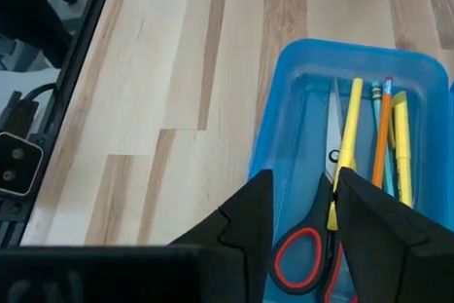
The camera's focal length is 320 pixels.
Input: If I rotate the picture 270 degrees clockwise, is the gripper below or above the orange pencil at (386, 97)?
Output: below
Input: Seen from the camera, does reaching the red-handled scissors at (311, 228) from its right put the hand between the orange pencil at (386, 97) and the red-handled scissors at (311, 228)?
Output: yes
Input: To remove the red-handled scissors at (311, 228) from the shot by discarding one half, right or left, which half goes?
Output: right
Input: If a right-to-left scan line sweeps across the photo, does it pass the gripper before or after the yellow marker at (347, 143)?
Output: after
Input: For a loop over y counting up from 0 in top-left-origin pixel coordinates, which is reached first, the red-handled scissors at (311, 228) or the orange pencil at (386, 97)?
Output: the orange pencil
